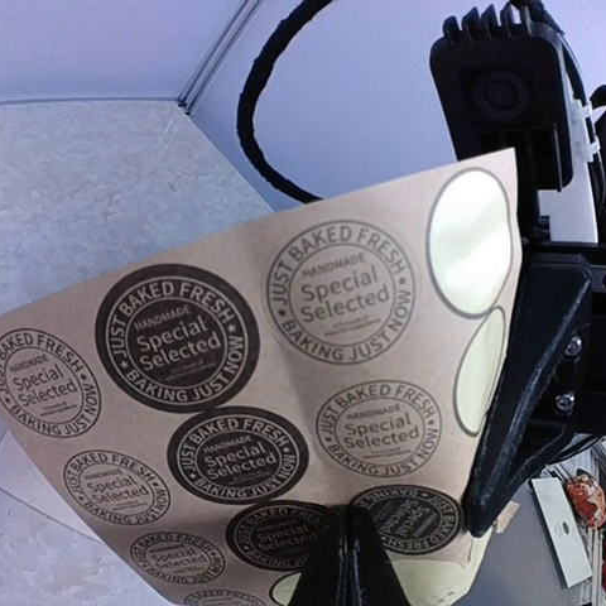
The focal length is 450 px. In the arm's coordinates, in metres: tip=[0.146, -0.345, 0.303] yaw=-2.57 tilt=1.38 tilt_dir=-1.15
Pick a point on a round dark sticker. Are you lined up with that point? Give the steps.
Round dark sticker: at (176, 328)
Spot straight below the gripper: (346, 524)
Error right in the image: about -0.054 m
Error up in the image: about 0.010 m
Image right, in the arm's axes = (cos(yaw), sin(yaw)) = (cos(-2.57), sin(-2.57)) = (-0.841, -0.541)
Image up, in the arm's axes = (-sin(yaw), cos(yaw)) = (0.541, -0.841)
Move = error right * image right + error up * image up = -0.054 * (-0.841, -0.541) + 0.010 * (0.541, -0.841) = (0.051, 0.021) m
Target = tip + move = (0.146, -0.345) + (0.051, 0.021) = (0.197, -0.324) m
Length of the move = sqrt(0.051^2 + 0.021^2) = 0.055 m
Lined up (within 0.02 m)? 0.055 >= 0.02, so no
